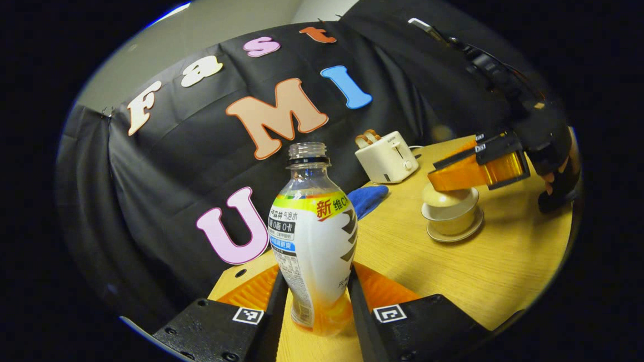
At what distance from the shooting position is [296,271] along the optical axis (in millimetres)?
91

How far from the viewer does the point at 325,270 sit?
90 mm

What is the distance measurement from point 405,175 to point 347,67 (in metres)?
0.658

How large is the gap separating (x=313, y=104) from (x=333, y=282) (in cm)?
72.2

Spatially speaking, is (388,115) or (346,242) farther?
(388,115)

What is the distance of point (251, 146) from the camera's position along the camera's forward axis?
2.018 ft

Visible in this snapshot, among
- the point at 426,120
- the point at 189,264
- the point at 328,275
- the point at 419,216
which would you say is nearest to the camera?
the point at 328,275

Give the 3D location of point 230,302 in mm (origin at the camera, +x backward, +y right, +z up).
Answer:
(-68, -52, -79)

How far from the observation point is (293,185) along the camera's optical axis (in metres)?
0.103

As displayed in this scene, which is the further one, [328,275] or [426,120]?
[426,120]

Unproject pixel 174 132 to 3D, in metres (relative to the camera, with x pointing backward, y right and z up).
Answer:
(-0.524, -0.610, 0.244)

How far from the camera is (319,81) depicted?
690 millimetres

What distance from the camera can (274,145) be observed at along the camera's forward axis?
2.067ft

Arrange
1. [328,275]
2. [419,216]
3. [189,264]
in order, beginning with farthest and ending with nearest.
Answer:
[189,264] → [419,216] → [328,275]

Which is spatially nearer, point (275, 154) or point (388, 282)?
point (388, 282)

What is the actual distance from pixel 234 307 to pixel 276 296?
3.0 centimetres

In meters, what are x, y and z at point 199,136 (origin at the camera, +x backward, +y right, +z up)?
(-0.556, -0.479, 0.208)

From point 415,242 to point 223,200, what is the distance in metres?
0.624

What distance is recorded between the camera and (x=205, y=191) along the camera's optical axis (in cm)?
56.5

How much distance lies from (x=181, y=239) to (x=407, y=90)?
1246 millimetres

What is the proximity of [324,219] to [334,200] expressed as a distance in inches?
0.52

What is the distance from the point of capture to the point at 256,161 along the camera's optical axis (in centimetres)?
62.0

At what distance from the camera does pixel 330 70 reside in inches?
26.69
